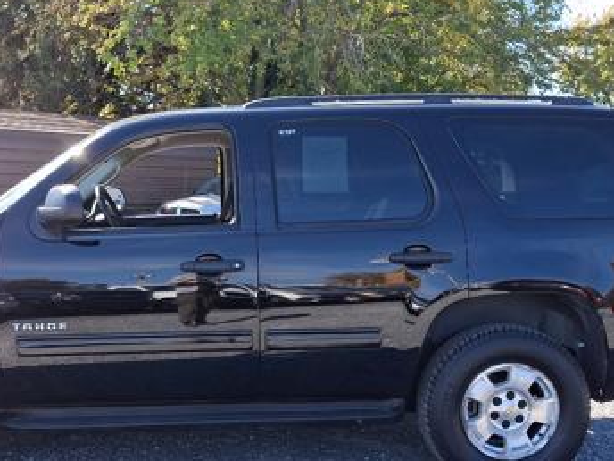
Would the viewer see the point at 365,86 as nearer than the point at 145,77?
Yes

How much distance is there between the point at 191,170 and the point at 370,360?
890 centimetres

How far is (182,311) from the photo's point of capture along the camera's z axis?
4.46 m

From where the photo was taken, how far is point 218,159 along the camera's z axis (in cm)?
497

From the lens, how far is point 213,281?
4.46m

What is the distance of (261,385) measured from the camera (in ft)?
15.1

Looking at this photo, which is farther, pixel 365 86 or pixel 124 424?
pixel 365 86

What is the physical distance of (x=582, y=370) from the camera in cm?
494

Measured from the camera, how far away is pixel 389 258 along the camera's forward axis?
15.0 ft

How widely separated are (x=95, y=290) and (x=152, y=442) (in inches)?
52.3

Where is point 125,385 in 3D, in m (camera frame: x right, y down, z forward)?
(-0.89, 0.76, 4.49)

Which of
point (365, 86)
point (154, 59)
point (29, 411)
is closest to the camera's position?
point (29, 411)

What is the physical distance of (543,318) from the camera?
197 inches

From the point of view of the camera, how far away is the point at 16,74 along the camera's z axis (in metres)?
23.6

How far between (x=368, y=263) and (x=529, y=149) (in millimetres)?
1074

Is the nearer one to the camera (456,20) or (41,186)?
(41,186)

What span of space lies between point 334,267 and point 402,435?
1.60 metres

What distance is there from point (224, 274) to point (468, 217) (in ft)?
4.10

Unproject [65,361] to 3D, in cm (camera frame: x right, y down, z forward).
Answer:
(-118, 64, 441)

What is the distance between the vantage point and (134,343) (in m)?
4.44

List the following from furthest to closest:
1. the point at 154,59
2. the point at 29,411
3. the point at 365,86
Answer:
the point at 154,59
the point at 365,86
the point at 29,411

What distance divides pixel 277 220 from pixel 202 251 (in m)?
0.40

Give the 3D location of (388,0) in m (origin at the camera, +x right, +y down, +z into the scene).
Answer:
(1.53, -4.38, 18.33)
